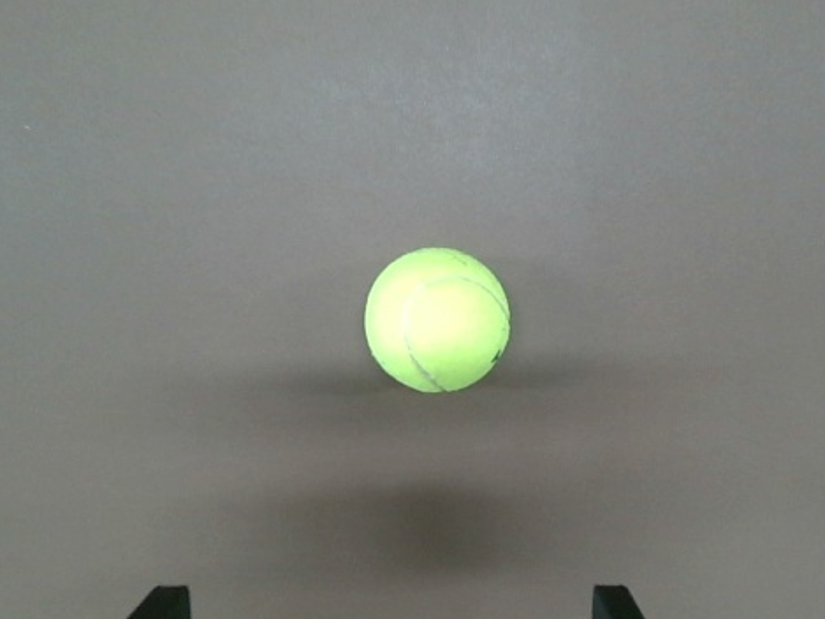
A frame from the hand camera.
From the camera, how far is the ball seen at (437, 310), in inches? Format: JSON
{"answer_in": 11.6}
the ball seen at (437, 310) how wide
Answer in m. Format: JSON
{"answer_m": 0.065}
